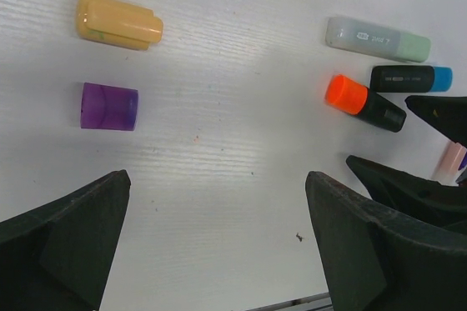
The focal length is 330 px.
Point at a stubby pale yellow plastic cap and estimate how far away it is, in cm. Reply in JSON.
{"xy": [106, 20], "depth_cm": 17.3}
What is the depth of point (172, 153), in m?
0.23
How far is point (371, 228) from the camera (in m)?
0.08
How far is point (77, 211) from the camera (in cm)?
10.2
